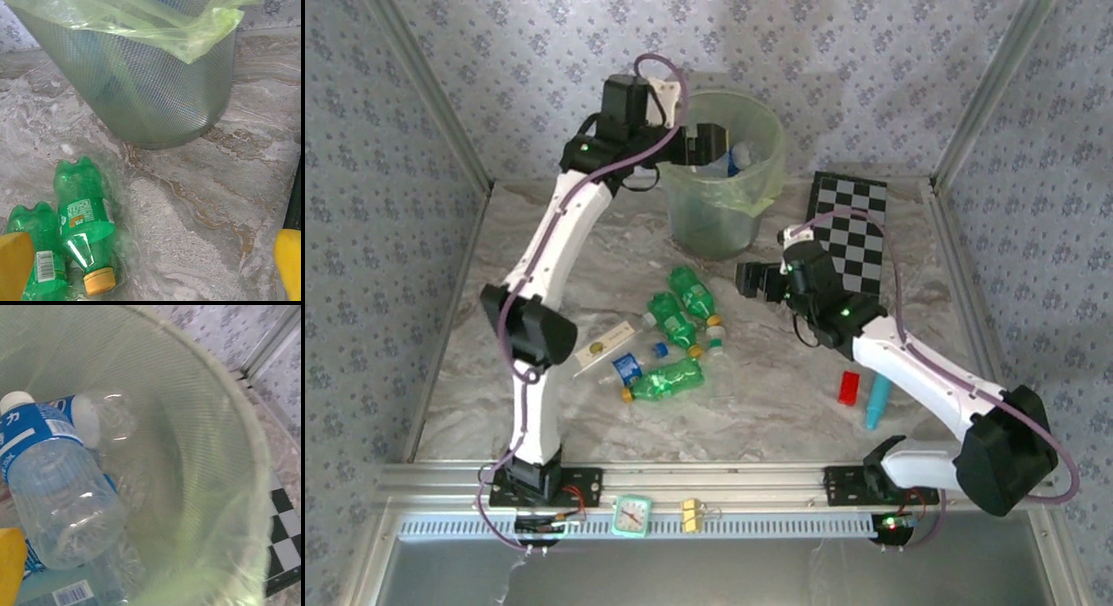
Prompt: How far are the gripper fingertips from the bin at pixel x=223, y=394, in mm?
Response: 178 mm.

